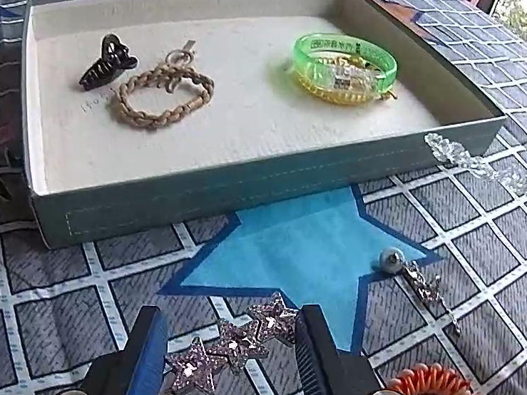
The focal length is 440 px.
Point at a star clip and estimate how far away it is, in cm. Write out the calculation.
Location: (235, 342)
Edge pixels: (212, 343), (264, 346)
Span in the image = sqrt((264 - 212)^2 + (346 - 343)^2) = 52 px
Physical span: about 2.1 cm
Depth = focal length * physical span / span in the image = 440 * 2.1 / 52 = 17.8 cm
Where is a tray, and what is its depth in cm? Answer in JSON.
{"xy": [93, 169], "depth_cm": 21.8}
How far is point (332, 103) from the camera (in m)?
0.28
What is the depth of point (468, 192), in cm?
24.9
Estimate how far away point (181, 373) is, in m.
0.16
